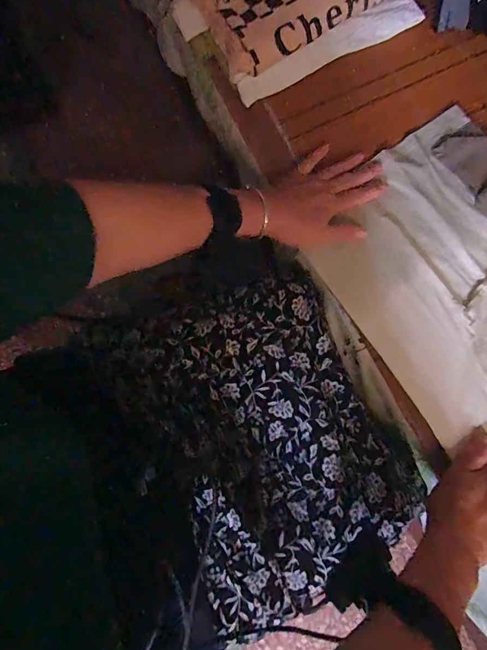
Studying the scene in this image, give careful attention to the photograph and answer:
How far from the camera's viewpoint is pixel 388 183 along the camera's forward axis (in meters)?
0.49

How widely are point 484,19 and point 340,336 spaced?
48.2 centimetres

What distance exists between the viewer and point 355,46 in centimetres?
50.7

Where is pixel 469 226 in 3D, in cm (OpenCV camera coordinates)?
(28.3, -12.3, 47.3)

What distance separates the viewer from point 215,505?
414 mm

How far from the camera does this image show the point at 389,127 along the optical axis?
1.659 ft

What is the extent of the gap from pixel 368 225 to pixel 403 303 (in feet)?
0.35

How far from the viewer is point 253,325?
44.3 cm

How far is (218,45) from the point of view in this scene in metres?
0.49

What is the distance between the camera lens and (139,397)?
1.392 feet

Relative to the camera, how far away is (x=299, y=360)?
1.427 ft

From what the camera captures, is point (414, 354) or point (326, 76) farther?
point (326, 76)

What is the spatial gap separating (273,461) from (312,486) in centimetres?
4.8

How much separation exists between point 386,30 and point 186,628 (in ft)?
2.43

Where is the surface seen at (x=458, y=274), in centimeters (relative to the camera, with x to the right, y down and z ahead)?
(26.5, -6.3, 47.2)

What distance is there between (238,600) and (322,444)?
170mm

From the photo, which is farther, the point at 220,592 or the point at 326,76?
the point at 326,76

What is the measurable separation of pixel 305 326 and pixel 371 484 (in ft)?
0.59

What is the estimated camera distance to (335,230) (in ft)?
1.55

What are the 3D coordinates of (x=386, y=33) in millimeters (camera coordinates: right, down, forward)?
(199, -403, 511)
